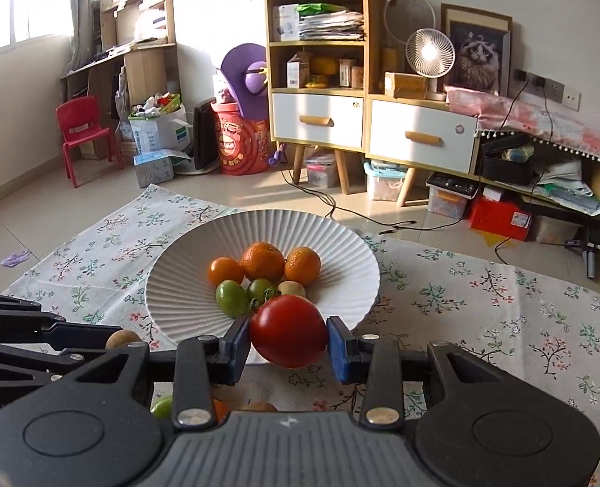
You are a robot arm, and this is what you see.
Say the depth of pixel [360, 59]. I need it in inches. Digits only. 42
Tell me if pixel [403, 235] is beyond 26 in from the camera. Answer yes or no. yes
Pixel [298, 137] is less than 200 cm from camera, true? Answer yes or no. yes
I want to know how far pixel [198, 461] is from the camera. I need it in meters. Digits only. 0.04
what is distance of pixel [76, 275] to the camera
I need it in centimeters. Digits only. 33
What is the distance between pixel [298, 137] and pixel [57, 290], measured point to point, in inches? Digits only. 40
